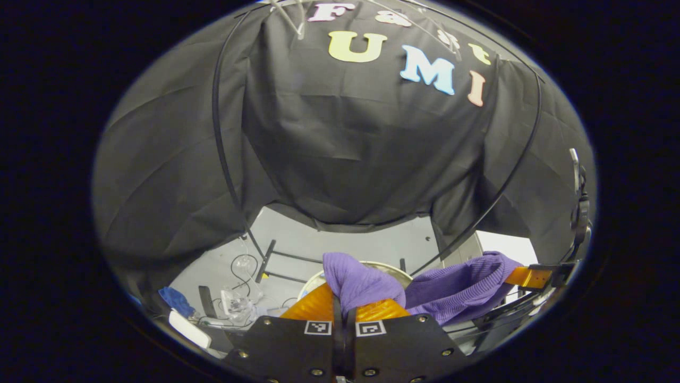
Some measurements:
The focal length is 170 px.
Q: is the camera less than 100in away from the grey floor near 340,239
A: yes
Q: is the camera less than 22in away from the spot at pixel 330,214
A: no
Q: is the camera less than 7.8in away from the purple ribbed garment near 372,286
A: yes
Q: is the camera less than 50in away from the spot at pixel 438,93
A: yes
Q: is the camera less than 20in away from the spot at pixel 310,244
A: no
